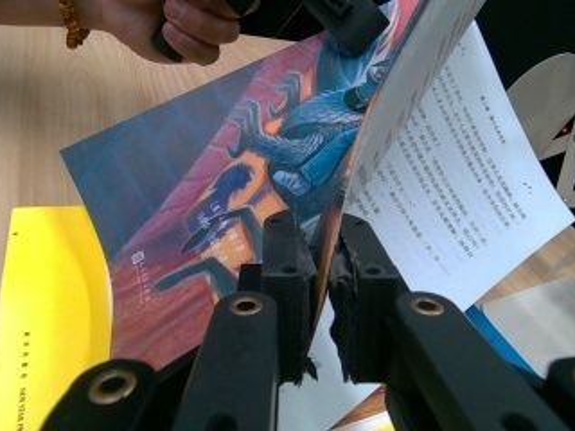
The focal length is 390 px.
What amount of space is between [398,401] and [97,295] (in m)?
0.13

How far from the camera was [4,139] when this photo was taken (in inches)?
10.95

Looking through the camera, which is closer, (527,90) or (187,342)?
(187,342)

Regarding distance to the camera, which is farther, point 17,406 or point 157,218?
point 157,218

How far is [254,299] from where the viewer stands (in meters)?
0.07

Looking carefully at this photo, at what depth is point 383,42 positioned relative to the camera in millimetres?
206

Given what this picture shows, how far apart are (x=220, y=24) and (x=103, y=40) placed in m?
0.25

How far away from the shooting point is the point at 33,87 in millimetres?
332

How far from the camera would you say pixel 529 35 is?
1.52 meters

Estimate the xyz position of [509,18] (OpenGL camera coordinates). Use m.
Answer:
(0.863, 0.766, -1.522)

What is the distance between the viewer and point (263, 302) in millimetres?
72

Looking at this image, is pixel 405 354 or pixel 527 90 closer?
pixel 405 354

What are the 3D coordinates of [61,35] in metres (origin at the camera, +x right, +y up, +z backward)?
(-0.242, 0.194, -0.411)

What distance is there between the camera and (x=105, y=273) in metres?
0.17

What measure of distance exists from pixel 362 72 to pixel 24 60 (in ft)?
1.09

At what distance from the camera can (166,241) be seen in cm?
17.1

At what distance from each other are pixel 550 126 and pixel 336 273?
1.198 ft
